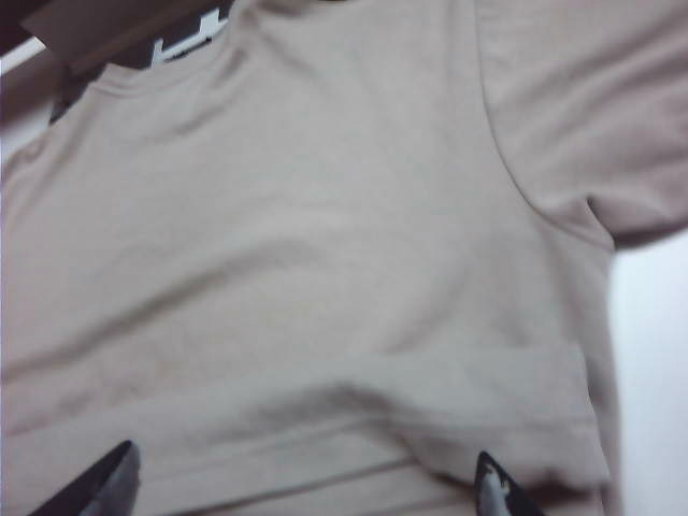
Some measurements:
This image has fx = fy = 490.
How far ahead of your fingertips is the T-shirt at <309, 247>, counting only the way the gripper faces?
Looks like 7.0 inches.

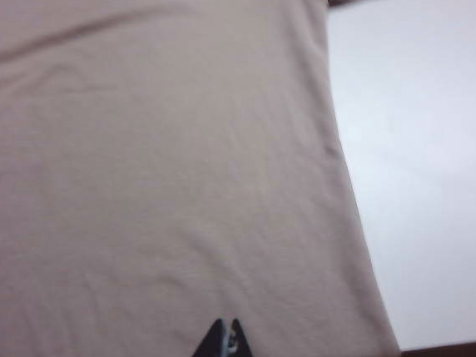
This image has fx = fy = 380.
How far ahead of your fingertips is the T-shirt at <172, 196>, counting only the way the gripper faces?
Looks like 7.1 inches.

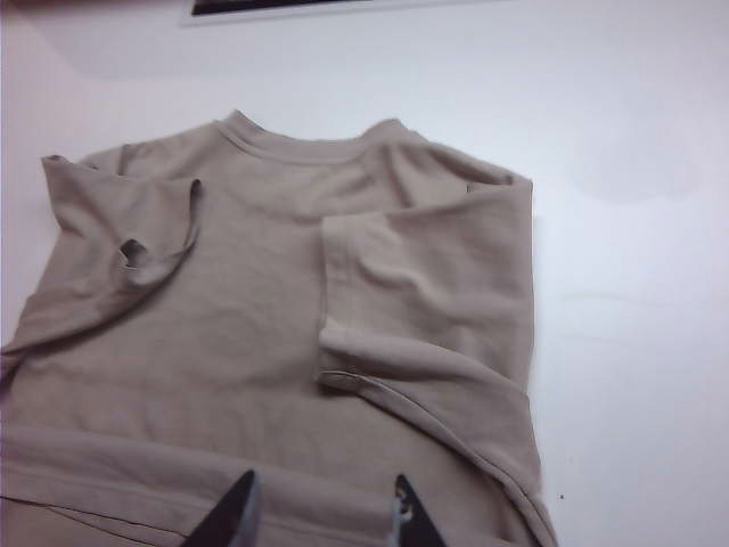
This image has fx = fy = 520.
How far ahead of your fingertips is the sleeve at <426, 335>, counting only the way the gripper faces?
Looks like 9.6 inches.

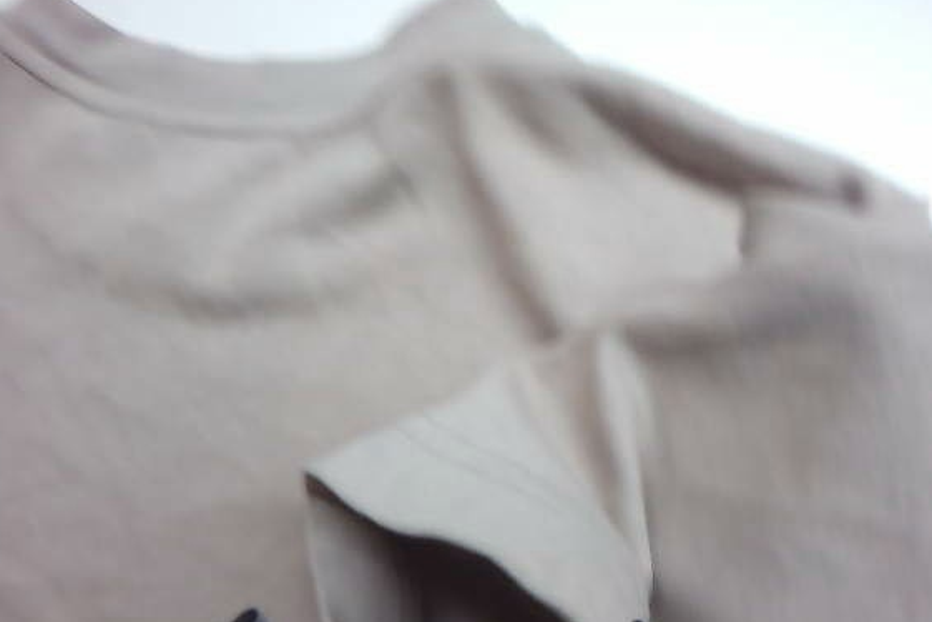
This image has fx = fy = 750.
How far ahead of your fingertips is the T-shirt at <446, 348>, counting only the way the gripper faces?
Looks like 4.1 inches.

